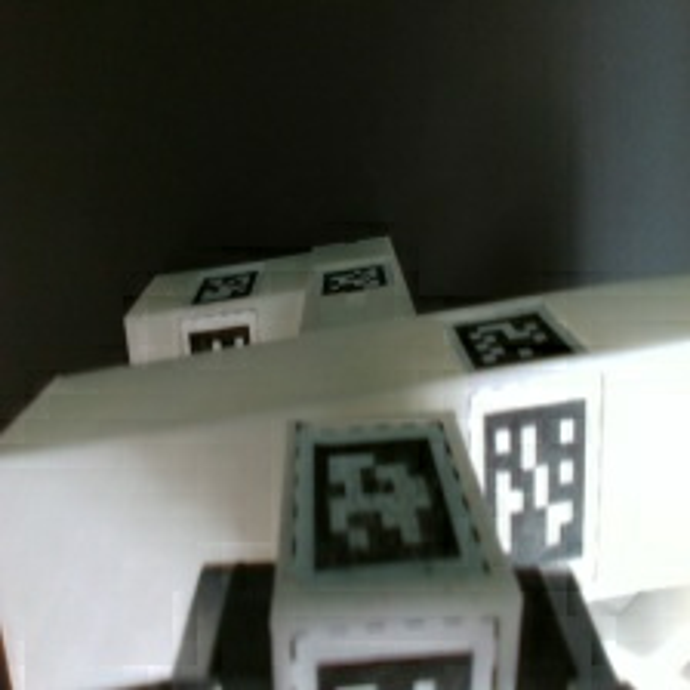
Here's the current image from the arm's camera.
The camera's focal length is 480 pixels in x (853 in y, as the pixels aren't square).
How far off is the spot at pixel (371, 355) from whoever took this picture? The spot at pixel (371, 355) sits about 10.6 cm away.
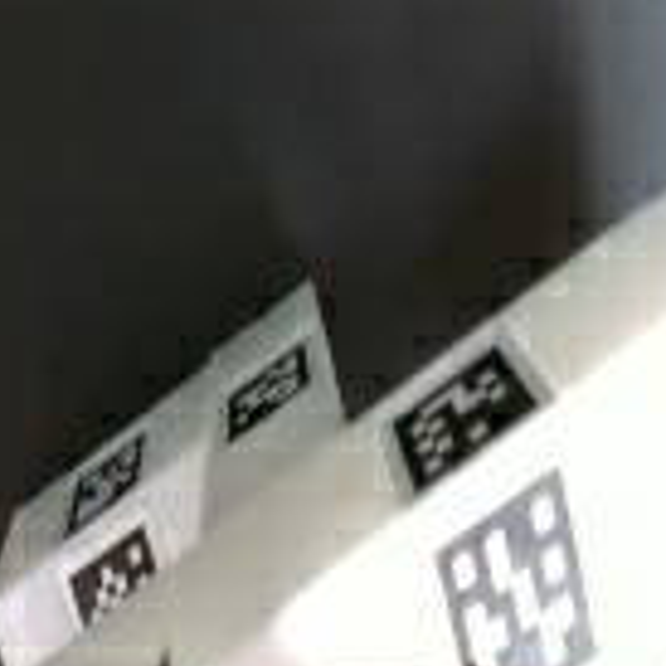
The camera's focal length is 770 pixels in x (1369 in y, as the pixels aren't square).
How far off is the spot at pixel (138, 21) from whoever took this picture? The spot at pixel (138, 21) sits about 19.3 cm away.
